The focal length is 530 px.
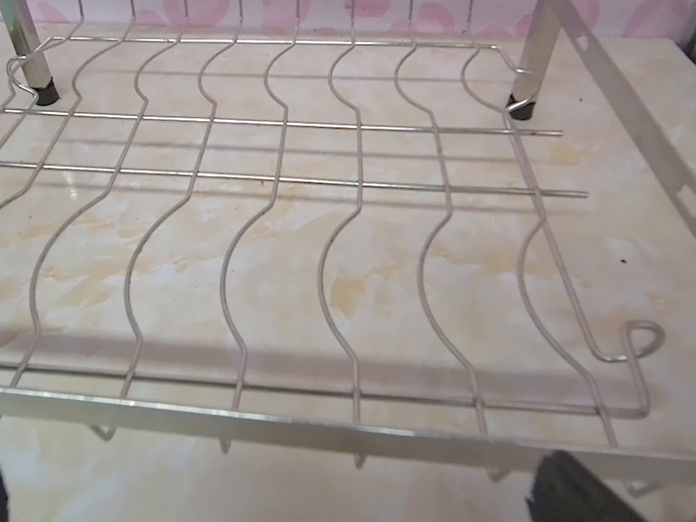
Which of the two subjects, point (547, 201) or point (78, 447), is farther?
point (547, 201)

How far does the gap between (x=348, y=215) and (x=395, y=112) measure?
98mm

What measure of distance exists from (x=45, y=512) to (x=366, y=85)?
0.288 meters

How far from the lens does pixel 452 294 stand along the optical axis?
25.0 centimetres

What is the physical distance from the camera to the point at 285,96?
34.1 cm

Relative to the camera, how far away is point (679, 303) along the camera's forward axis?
0.848ft

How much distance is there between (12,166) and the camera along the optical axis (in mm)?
273

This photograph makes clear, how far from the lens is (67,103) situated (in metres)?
0.320

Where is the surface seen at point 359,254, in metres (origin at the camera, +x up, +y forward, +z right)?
(0.004, 0.258, 0.004)

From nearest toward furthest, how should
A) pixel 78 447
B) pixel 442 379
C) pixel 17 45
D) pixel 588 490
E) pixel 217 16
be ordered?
pixel 588 490 → pixel 78 447 → pixel 442 379 → pixel 17 45 → pixel 217 16

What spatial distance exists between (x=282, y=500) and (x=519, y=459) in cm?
8.2

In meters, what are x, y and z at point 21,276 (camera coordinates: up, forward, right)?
(-0.007, 0.229, -0.153)

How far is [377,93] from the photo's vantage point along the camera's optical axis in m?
0.352

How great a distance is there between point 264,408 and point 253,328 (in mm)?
34

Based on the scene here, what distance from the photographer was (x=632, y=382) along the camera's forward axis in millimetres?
232

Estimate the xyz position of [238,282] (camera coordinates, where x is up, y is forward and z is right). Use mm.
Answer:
(-9, 241, -52)

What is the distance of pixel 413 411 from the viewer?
0.213m

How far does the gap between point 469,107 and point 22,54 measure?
287 millimetres

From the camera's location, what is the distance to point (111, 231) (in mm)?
252

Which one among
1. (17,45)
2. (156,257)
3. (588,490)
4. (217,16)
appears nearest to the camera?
(588,490)

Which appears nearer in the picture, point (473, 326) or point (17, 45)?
point (473, 326)

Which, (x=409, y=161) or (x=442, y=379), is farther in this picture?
(x=409, y=161)
